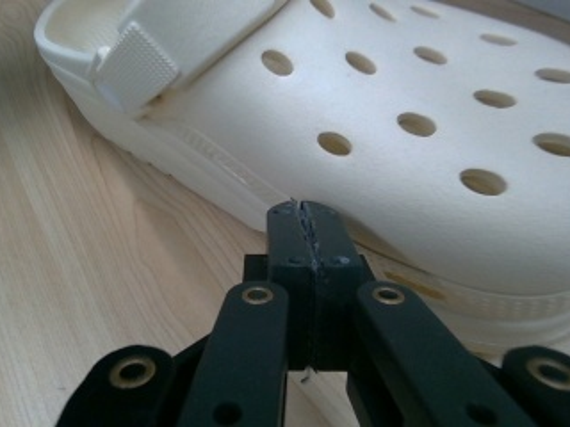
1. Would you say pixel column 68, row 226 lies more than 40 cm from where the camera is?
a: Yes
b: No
b: No
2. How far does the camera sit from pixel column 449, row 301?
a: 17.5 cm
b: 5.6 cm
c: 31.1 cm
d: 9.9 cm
d: 9.9 cm
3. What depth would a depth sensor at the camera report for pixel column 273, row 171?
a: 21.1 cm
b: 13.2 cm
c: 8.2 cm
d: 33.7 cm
b: 13.2 cm
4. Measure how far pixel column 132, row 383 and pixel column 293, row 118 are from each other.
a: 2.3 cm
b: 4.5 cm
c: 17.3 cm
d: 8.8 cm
d: 8.8 cm
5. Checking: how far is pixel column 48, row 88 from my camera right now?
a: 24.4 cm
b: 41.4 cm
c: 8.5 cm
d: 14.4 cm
a: 24.4 cm
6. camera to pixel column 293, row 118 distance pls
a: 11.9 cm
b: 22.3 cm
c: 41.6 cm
a: 11.9 cm
